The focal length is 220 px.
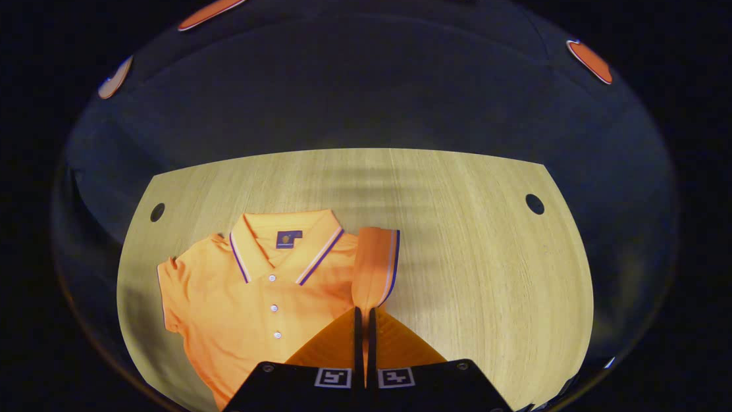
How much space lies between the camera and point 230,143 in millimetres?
357

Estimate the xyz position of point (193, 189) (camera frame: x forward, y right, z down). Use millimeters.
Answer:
(359, -387, -54)

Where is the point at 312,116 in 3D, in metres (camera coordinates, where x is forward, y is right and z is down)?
(0.323, -0.089, -0.174)

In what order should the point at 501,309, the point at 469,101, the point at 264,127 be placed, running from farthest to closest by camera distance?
the point at 264,127, the point at 469,101, the point at 501,309

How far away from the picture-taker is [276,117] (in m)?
0.315

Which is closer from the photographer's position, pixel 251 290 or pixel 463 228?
pixel 251 290

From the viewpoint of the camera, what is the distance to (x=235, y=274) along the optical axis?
247 millimetres

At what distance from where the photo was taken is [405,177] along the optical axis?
1.212ft

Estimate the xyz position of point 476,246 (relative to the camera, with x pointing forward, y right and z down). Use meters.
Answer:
(0.291, 0.172, 0.068)

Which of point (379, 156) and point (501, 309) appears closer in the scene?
point (501, 309)

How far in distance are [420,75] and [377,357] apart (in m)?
0.344

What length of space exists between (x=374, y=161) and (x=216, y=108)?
0.323 m

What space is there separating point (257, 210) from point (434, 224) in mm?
295

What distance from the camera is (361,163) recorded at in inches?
15.31

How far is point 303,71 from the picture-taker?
0.231 meters

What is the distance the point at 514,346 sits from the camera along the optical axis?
0.187 meters

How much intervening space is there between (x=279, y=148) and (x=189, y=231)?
26.4 cm

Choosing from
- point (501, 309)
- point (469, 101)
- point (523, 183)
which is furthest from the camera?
point (523, 183)

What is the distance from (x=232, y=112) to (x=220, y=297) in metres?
0.346

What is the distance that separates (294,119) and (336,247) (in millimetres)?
254

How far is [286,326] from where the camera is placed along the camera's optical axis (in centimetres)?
20.8

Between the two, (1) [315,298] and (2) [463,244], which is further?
(2) [463,244]

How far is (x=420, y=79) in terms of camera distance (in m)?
0.247
